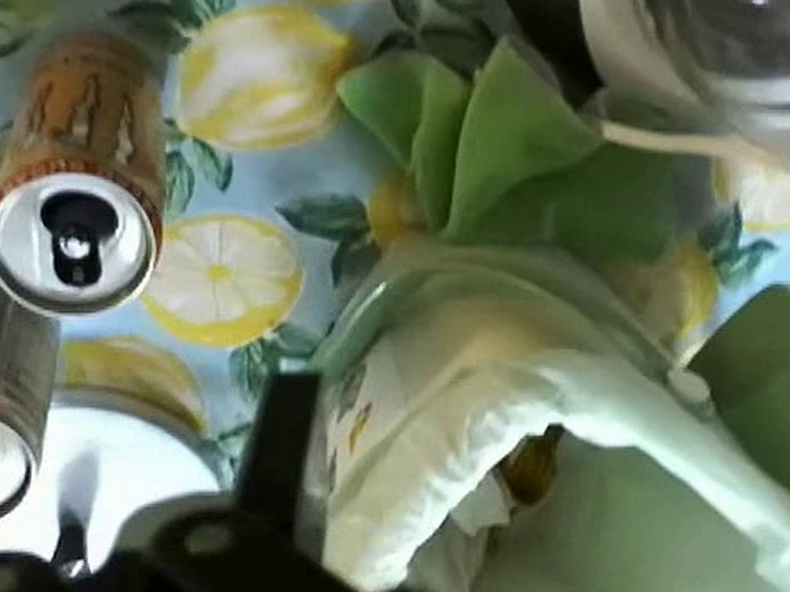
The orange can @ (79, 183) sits 39.4 centimetres from the camera.
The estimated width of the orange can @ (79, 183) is 5.4 centimetres.
